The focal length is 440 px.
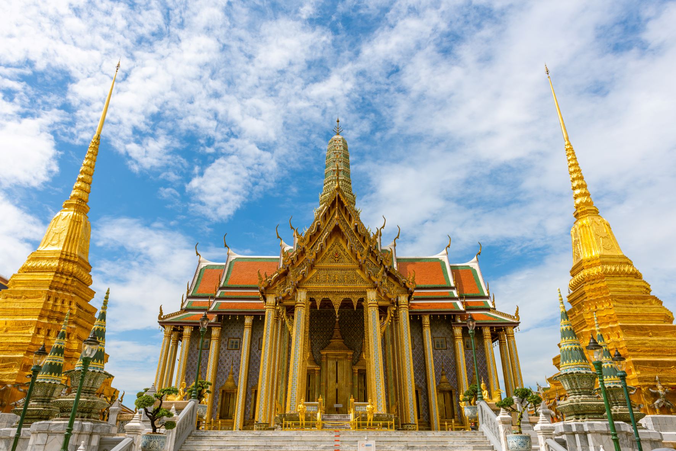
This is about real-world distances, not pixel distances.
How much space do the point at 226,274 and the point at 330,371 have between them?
902 centimetres

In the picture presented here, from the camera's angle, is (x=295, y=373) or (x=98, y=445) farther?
(x=295, y=373)

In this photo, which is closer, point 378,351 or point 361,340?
point 378,351

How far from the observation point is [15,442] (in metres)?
7.39

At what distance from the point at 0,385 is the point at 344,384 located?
13.2 m

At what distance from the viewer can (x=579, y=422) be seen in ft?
27.9

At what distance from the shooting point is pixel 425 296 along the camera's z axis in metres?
22.3

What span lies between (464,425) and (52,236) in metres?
22.6

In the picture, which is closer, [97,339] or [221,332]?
[97,339]

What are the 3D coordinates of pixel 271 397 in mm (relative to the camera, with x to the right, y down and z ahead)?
(-2390, 6190, 15758)

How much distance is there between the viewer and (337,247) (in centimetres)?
1672

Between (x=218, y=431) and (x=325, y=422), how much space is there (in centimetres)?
347

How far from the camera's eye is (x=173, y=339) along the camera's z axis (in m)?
21.4

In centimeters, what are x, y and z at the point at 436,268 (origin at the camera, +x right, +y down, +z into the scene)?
(550, 242, 2441)

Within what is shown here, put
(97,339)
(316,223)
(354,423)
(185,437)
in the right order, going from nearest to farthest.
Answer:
(97,339), (185,437), (354,423), (316,223)

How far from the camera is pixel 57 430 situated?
8.51m

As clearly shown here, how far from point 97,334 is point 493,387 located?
1604 cm

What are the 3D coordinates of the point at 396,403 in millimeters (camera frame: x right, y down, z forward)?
(2171, 6564, 16172)

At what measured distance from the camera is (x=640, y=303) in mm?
20406

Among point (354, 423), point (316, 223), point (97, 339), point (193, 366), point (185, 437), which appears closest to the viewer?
point (97, 339)

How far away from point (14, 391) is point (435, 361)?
17274mm

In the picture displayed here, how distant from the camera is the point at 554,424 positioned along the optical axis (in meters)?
8.84

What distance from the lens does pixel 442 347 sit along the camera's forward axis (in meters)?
20.8
